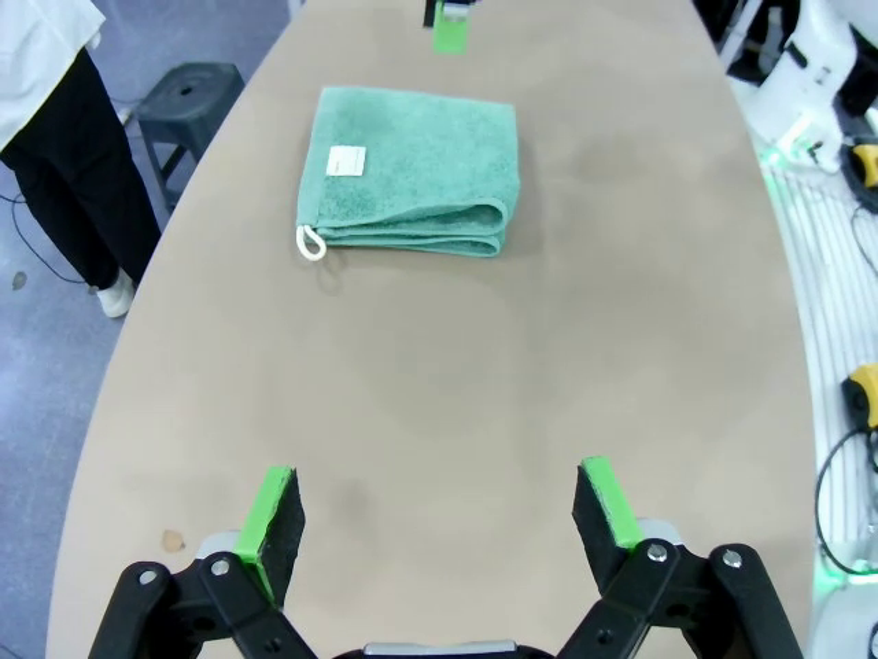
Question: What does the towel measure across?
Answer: 18.2 cm.

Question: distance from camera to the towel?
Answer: 40.6 cm.

